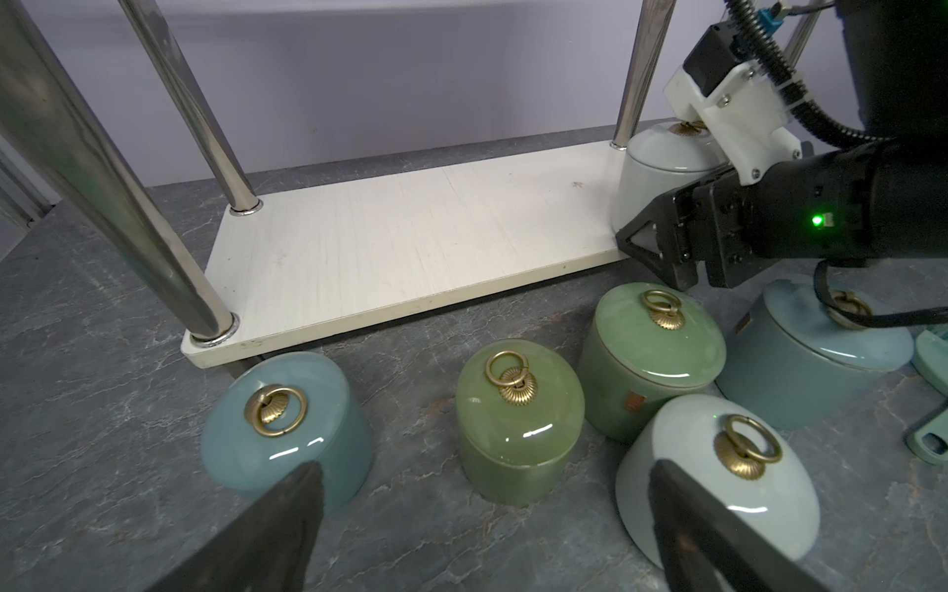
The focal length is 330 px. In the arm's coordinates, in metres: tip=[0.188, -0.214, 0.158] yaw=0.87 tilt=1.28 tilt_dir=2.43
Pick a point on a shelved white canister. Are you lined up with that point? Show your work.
Shelved white canister: at (662, 174)
Spot straight below the gripper: (469, 574)
Gap right in the picture ≈ 0.135 m
Gap up in the picture ≈ 0.198 m
Picture right, in the arm's axes = (cos(yaw), sin(yaw)) = (cos(0.87), sin(0.87)) = (0.645, 0.764)
Picture up, in the arm's axes = (-sin(yaw), cos(yaw)) = (-0.764, 0.645)
Move = gap right * picture right + gap up * picture up = 0.135 * (0.645, 0.764) + 0.198 * (-0.764, 0.645) = (-0.064, 0.231) m
Target = tip + move = (0.188, -0.214) + (-0.064, 0.231) = (0.124, 0.017) m
Length of the move = sqrt((-0.064)^2 + 0.231^2) = 0.240 m
Lined up (within 0.02 m)? 0.240 >= 0.02, so no
